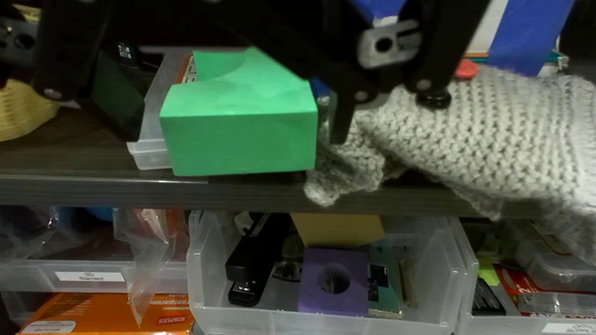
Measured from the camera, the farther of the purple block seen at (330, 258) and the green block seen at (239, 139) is the purple block.
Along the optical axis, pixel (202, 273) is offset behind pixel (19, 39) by 9.6 in.
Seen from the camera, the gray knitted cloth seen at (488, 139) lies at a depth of 6.5 in.
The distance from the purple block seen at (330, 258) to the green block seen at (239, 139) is 10.9 in.
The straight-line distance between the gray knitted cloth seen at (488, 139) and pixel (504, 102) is 1.1 in.
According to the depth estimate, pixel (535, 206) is 7.2 in from the camera.
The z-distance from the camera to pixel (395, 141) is 6.6 in.
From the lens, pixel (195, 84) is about 6.8 in away.
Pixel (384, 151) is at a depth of 7.1 in.
